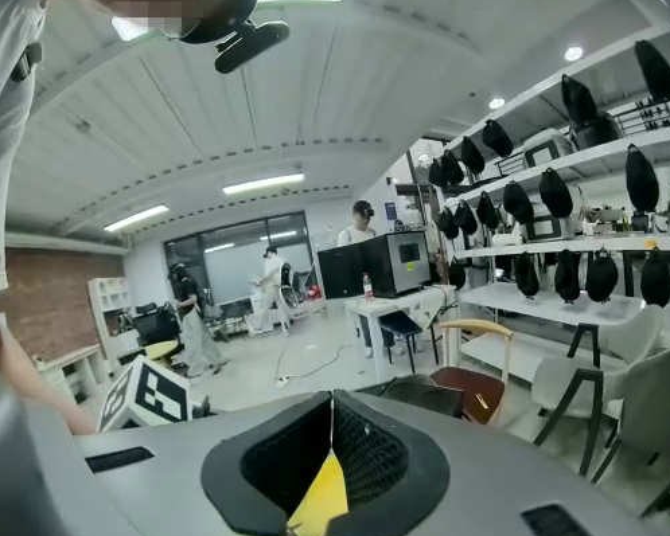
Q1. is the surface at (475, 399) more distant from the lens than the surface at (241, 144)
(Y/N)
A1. N

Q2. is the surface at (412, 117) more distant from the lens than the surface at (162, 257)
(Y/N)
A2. N

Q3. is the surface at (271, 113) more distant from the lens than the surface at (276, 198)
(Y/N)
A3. N

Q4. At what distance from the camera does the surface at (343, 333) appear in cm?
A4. 311 centimetres

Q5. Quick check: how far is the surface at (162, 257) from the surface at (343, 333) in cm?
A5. 452 centimetres

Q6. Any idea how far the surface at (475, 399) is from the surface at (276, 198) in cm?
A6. 488 centimetres

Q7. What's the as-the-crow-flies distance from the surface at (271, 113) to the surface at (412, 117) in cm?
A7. 177 centimetres

